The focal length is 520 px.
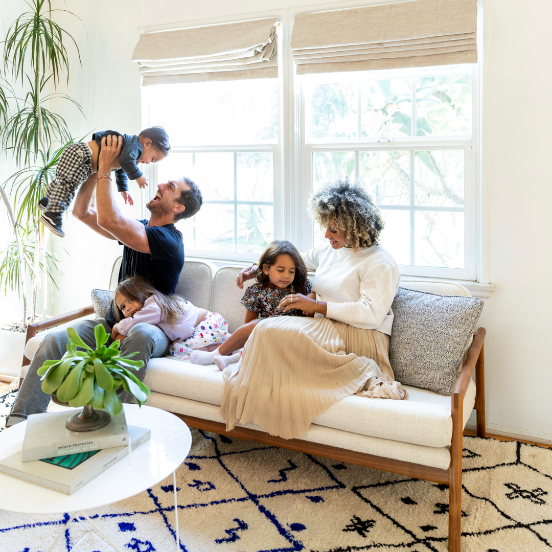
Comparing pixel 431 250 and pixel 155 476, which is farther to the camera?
pixel 431 250

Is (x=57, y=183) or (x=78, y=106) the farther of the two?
(x=78, y=106)

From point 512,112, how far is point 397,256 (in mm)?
933

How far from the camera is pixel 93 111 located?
3555 mm

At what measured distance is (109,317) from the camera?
2734 millimetres

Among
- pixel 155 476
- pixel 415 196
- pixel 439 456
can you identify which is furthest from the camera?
pixel 415 196

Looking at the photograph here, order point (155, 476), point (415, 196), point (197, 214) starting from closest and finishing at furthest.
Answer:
point (155, 476)
point (415, 196)
point (197, 214)

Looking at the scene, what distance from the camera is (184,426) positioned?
177 cm

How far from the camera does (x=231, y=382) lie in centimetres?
219

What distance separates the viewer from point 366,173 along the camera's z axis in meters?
2.96

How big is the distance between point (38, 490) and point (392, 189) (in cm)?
225

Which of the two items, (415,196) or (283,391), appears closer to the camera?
(283,391)

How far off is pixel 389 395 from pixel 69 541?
1.29m

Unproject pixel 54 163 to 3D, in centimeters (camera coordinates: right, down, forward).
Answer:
(-134, -68, 314)

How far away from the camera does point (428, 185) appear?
2.82 m

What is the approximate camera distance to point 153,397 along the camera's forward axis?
7.81 ft

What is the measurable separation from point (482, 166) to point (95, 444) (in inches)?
85.2

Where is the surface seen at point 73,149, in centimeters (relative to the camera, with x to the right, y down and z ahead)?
(-101, -63, 259)

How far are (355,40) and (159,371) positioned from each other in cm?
195

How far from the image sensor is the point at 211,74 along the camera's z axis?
10.3 ft

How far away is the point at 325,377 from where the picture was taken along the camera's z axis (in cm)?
216

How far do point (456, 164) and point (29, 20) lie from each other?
2885 millimetres

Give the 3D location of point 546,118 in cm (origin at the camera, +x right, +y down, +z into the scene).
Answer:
(127, -74, 243)
